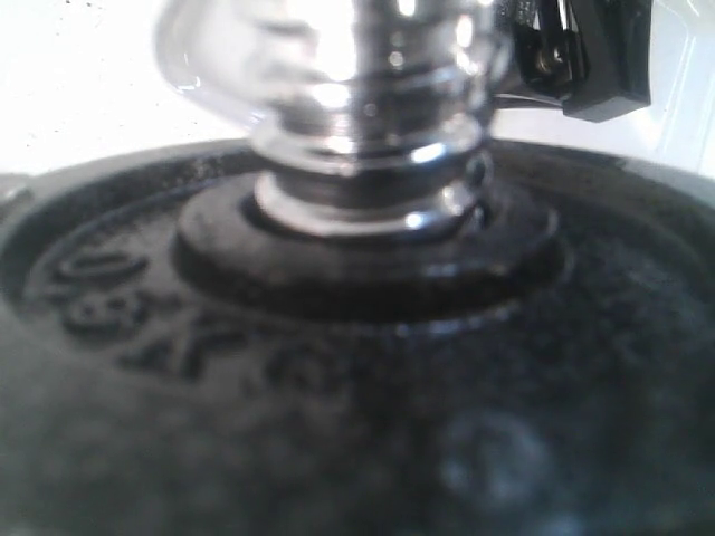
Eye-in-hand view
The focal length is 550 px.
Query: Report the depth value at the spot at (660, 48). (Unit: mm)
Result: 306 mm.
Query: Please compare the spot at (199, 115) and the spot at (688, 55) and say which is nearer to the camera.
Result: The spot at (199, 115).
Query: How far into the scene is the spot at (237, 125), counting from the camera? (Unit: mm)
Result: 241 mm.
